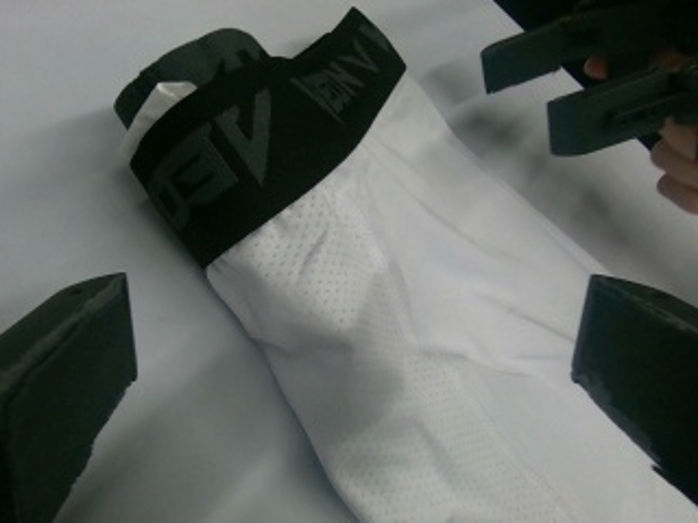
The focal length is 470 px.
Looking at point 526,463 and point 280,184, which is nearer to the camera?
point 280,184

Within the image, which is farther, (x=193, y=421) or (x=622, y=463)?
(x=622, y=463)

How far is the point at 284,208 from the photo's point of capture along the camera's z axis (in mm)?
120

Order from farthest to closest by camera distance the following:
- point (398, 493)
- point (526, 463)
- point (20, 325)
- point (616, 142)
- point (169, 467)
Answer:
1. point (616, 142)
2. point (526, 463)
3. point (398, 493)
4. point (169, 467)
5. point (20, 325)

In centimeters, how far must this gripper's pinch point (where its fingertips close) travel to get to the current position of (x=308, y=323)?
1.6

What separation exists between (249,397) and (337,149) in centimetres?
7.6

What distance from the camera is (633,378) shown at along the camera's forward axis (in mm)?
83

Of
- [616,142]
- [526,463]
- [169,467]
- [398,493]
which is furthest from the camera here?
[616,142]

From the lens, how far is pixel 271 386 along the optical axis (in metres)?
0.13

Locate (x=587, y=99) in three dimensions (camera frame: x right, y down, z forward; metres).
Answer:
(0.091, -0.062, 0.187)

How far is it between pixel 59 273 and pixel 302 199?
67 mm

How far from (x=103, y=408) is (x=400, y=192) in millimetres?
148

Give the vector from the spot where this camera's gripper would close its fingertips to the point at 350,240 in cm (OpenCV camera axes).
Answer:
(-0.1, -1.2, 1.9)

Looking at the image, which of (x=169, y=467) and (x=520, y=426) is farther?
(x=520, y=426)

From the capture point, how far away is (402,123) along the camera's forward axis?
213 mm

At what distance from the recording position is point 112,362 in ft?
0.25

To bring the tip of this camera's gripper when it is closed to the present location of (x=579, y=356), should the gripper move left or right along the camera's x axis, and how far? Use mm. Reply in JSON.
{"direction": "right", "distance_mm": 43}

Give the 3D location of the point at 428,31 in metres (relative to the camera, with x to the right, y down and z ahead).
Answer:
(0.051, -0.149, 0.309)

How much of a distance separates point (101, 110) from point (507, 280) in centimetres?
17.5

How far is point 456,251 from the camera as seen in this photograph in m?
0.21

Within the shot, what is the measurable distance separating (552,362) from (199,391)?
0.15 metres

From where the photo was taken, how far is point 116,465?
0.10 metres

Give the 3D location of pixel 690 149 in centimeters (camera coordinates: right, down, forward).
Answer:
(16.5, -5.5, 24.2)

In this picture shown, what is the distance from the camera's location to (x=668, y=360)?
7.7 cm

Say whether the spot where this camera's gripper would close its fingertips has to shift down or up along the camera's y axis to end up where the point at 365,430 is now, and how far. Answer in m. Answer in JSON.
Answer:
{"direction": "down", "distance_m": 0.040}

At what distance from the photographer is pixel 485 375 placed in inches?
6.99

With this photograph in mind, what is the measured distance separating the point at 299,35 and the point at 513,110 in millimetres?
150
